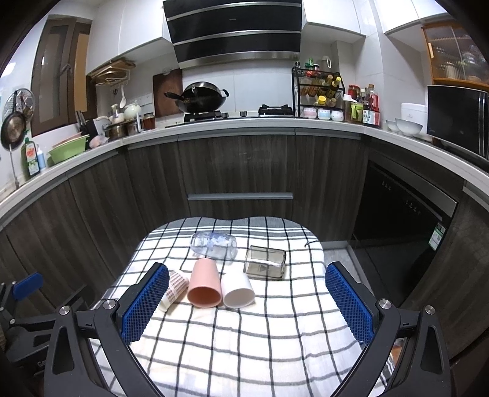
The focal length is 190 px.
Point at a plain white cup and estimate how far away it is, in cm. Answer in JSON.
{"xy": [237, 289], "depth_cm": 34.6}
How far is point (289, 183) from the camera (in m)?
0.960
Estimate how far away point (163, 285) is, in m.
0.101
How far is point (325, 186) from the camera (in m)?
0.947
